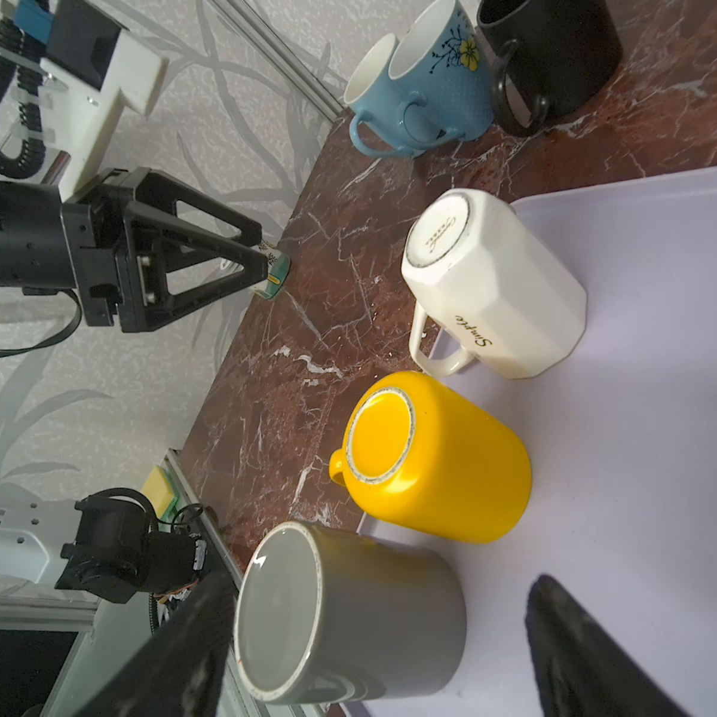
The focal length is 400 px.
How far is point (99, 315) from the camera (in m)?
0.229
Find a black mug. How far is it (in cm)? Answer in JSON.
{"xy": [553, 40], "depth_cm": 30.8}
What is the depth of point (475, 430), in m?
0.222
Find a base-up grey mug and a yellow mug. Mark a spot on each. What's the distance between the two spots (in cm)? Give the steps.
Base-up grey mug: pixel (350, 625), depth ≈ 19.1 cm
Yellow mug: pixel (430, 464), depth ≈ 19.8 cm
Offset in the image plane ≈ 8.0 cm
Depth offset = 19.8 - 19.1 = 0.7 cm
Distance = √(offset in the image plane² + depth offset²) = √(8.0² + 0.7²) = 8.0 cm
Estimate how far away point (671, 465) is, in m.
0.204
